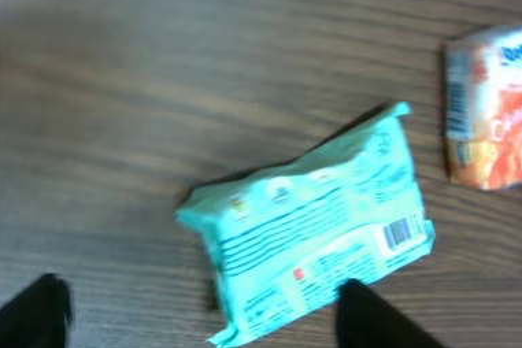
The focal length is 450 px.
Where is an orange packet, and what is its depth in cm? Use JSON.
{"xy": [507, 113], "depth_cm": 20.7}
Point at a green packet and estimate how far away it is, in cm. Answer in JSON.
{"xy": [318, 222], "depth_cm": 19.1}
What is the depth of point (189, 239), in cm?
20.6
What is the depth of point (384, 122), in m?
0.201
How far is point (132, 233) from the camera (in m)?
0.198
